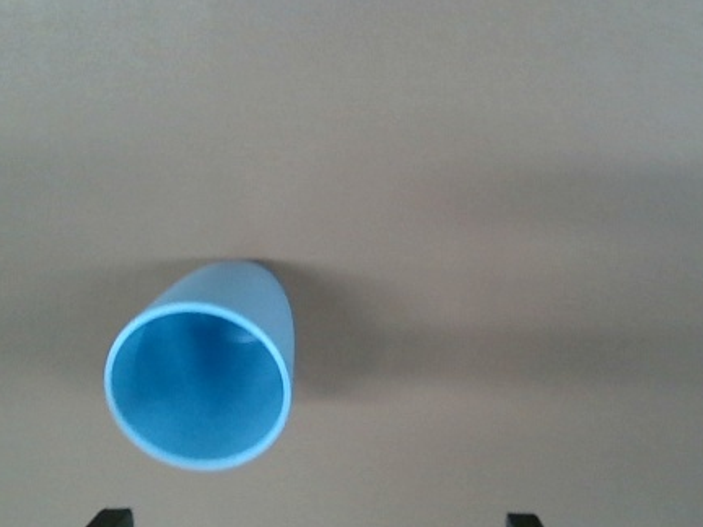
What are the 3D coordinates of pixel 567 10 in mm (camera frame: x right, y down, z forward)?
(105, -122, 308)

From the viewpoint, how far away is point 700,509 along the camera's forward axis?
1.287 feet

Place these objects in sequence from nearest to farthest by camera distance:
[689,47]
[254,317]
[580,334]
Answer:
[254,317]
[689,47]
[580,334]

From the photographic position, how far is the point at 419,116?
32.5 cm

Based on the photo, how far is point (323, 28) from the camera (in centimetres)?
31.4

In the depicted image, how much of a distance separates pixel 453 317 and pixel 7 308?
0.26 m

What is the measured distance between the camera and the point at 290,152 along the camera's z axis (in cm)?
33.3

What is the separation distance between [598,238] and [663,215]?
0.04 m

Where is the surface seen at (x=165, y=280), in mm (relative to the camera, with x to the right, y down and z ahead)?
(-105, 10, 356)

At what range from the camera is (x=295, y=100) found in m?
0.33

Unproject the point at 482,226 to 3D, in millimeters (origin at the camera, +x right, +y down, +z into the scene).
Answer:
(71, -20, 342)

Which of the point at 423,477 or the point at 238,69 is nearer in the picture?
the point at 238,69

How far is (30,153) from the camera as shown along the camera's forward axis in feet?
1.11

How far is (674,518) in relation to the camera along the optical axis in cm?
39.5

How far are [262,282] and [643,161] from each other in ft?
0.68

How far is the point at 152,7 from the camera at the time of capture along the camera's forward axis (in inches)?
12.36

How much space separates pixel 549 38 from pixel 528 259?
11.4cm

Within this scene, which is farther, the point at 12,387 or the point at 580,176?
the point at 12,387

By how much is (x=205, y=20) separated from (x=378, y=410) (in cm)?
23.4

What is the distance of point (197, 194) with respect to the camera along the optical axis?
0.34 m

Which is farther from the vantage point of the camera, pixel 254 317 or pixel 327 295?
pixel 327 295

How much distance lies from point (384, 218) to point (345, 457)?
15.5 centimetres

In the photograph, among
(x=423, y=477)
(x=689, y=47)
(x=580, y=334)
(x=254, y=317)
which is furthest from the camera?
(x=423, y=477)
